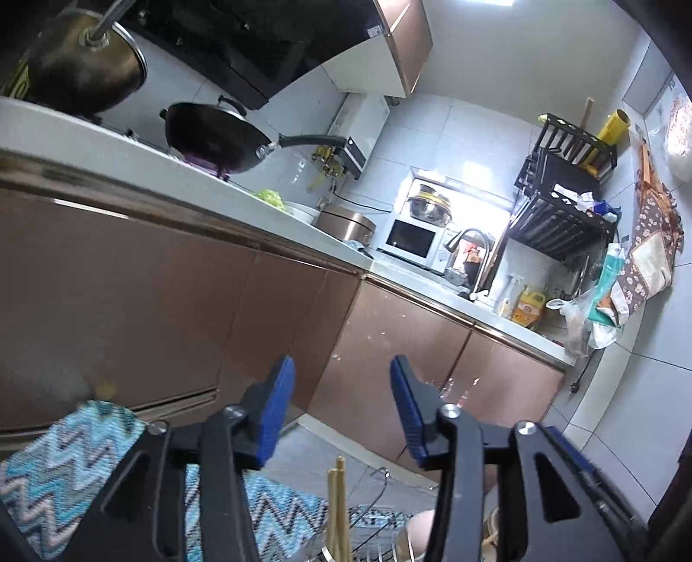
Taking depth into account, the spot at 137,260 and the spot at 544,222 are 1.33 meters apart.
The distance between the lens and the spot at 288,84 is 0.74 meters.
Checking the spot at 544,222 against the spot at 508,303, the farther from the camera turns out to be the spot at 508,303.
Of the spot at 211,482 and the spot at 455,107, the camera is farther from the spot at 455,107.
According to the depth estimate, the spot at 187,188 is 0.27 meters from the camera.
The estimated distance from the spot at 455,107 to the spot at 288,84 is 1.29 meters.
